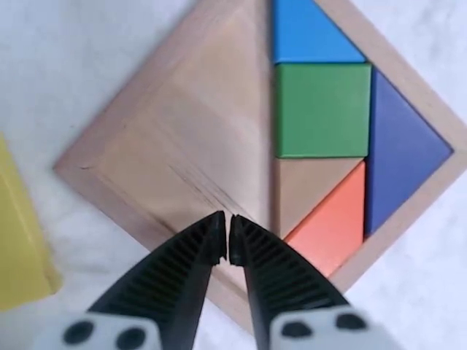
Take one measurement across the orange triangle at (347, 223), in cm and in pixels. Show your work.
True size ≈ 2.3 cm
Edges: (323, 199), (362, 238)
Size in the image = √((362 - 323)² + (238 - 199)²) = 55 px
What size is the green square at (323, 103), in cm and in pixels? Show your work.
True size ≈ 3.5 cm
Edges: (323, 64), (323, 157)
Size in the image = 157 - 64 = 93 px
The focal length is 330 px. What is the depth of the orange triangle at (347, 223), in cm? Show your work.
Depth = focal length · true size / size in the image = 330 · 2.3 / 55 = 13.8 cm
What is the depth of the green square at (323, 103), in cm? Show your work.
Depth = focal length · true size / size in the image = 330 · 3.5 / 93 = 12.4 cm
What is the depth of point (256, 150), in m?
0.13
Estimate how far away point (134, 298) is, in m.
0.09
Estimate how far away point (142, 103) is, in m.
0.13
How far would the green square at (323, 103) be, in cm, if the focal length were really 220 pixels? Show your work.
Depth = focal length · true size / size in the image = 220 · 3.5 / 93 = 8.3 cm
